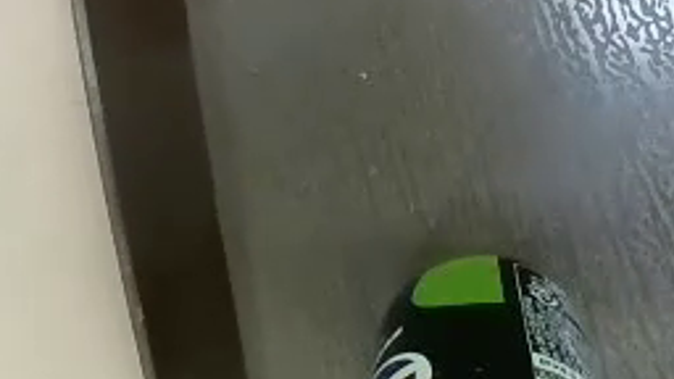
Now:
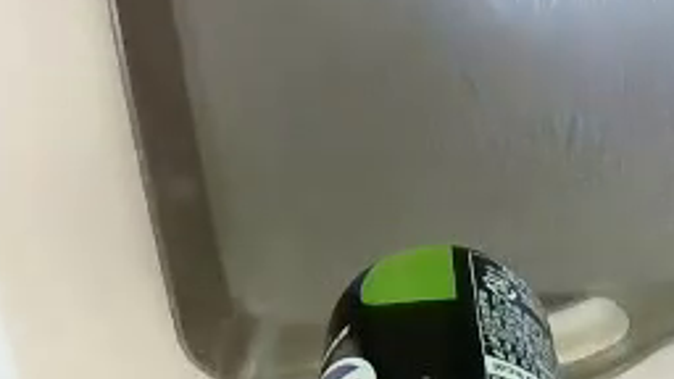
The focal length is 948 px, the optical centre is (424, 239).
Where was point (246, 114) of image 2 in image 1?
out of view
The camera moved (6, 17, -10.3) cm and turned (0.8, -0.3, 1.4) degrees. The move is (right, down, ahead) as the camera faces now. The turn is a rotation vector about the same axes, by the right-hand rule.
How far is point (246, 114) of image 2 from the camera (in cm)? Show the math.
Same point in image 1: out of view, so can't triangulate
Depth ≈ 37.5 cm
